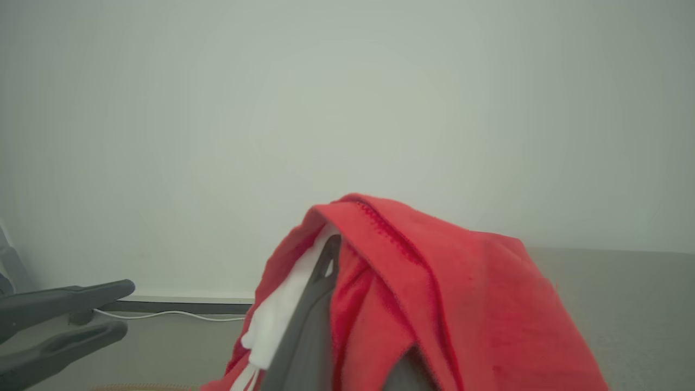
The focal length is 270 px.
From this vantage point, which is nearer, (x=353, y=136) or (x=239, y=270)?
(x=353, y=136)

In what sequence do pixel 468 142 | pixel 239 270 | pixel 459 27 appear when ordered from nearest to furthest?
pixel 459 27
pixel 468 142
pixel 239 270

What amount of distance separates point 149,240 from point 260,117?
0.501 metres

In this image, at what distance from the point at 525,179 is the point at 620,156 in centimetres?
28.6

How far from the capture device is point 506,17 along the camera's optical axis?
593 millimetres

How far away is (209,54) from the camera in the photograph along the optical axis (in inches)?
24.61

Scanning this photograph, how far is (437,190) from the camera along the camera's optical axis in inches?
29.98

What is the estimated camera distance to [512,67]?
63.8cm

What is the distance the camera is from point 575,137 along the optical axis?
0.706 meters

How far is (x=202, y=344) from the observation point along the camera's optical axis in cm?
80.3

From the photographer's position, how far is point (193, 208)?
2.487 feet

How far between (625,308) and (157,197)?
3.485 ft

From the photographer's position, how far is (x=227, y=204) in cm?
75.7

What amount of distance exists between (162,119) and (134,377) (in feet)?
2.220

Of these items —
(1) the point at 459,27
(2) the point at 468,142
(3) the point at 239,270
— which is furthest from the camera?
(3) the point at 239,270

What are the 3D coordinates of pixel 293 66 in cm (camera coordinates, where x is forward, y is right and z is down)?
(64.0, -12.6, -36.1)

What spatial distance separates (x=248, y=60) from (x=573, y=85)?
32.01 inches

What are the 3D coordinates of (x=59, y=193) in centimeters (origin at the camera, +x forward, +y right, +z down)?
(72.2, -80.0, -6.6)

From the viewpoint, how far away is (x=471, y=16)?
23.43 inches

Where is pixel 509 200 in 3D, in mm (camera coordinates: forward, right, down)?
(776, 478, -49)

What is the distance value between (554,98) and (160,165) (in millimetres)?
1043

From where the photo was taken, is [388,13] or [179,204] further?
[179,204]

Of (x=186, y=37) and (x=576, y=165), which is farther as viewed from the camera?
(x=576, y=165)
